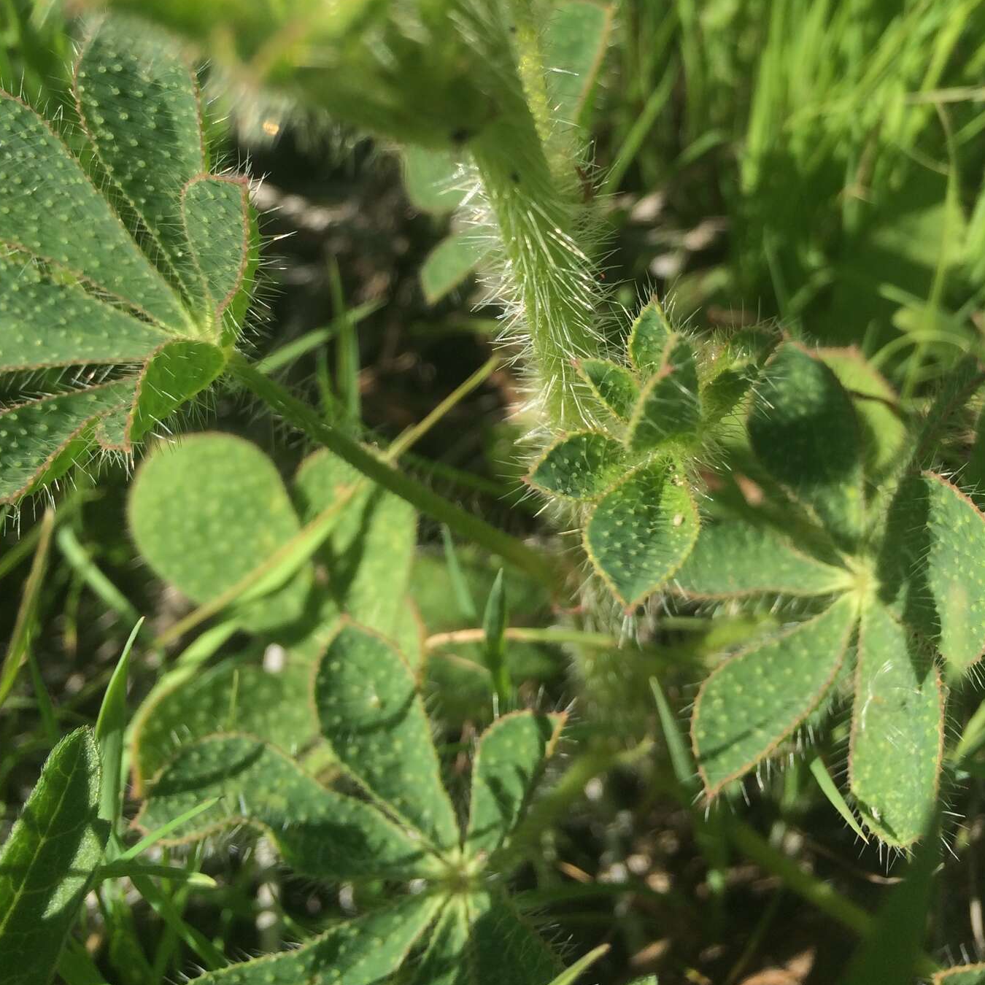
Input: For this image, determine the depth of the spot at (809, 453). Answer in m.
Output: About 0.167 m.
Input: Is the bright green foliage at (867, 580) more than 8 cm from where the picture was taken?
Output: Yes.
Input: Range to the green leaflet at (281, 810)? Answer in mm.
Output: About 163 mm.
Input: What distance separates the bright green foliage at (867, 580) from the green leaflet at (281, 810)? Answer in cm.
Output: About 5.9 cm.
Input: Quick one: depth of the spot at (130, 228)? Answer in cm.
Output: About 16.6 cm.
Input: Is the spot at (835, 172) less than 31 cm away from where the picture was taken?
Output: Yes.
